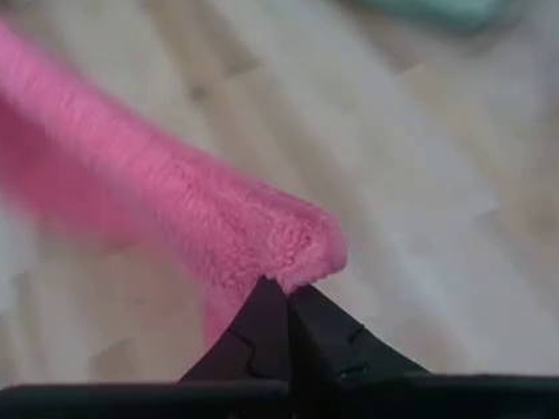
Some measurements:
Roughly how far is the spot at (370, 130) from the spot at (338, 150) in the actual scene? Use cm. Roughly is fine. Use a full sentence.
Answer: The spot at (370, 130) and the spot at (338, 150) are 3 cm apart.
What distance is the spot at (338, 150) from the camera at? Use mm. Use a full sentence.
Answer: From the lens, the spot at (338, 150) is about 385 mm away.
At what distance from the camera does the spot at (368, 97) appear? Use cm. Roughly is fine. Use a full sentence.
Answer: Looking through the camera, the spot at (368, 97) is about 40 cm away.
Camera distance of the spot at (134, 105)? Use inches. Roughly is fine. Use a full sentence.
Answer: The range from the camera to the spot at (134, 105) is 17 in.
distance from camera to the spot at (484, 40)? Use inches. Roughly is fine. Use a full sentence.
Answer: Seen from the camera, the spot at (484, 40) lies at a depth of 16 in.
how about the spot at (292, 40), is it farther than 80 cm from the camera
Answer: No.
